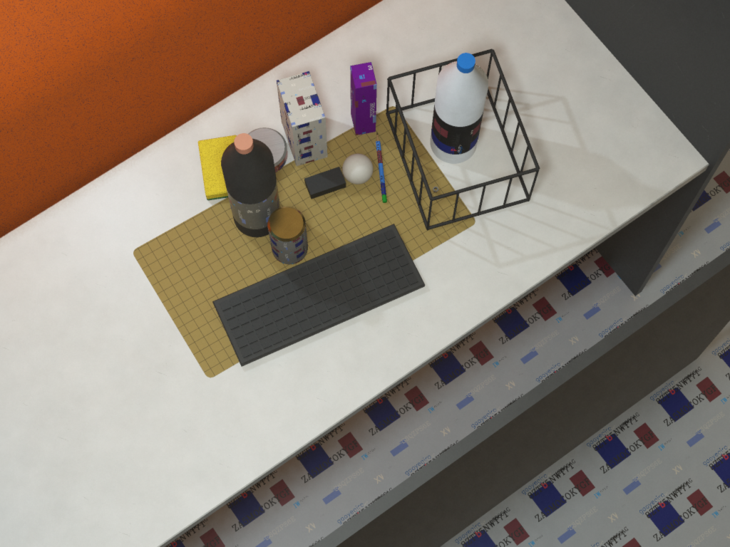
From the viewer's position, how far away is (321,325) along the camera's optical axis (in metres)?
2.343

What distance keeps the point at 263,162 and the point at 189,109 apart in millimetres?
749

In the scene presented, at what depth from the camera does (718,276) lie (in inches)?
82.55

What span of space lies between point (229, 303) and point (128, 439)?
0.294 meters

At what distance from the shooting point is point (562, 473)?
9.875 ft

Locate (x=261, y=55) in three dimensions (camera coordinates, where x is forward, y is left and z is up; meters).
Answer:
(2.887, 0.224, 0.475)

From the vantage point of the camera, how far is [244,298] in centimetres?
235.6

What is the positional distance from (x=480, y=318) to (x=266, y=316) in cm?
38.1

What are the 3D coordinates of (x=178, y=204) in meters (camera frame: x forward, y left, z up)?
(2.436, 0.343, 0.128)

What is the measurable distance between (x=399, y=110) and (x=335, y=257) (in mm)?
286

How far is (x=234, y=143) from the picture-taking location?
2189 millimetres

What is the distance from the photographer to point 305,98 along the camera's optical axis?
232.6 centimetres

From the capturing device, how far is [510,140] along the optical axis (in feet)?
8.147

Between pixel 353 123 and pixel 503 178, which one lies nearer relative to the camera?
pixel 503 178

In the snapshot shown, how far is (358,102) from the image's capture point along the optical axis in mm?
2361

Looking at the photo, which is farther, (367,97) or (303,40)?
(303,40)
